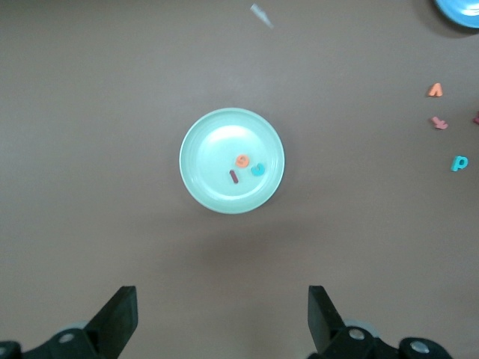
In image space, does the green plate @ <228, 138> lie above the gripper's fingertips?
yes

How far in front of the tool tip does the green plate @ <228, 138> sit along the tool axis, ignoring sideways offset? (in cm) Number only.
40.4

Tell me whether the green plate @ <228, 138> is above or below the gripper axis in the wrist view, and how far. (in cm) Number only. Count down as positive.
-11.2

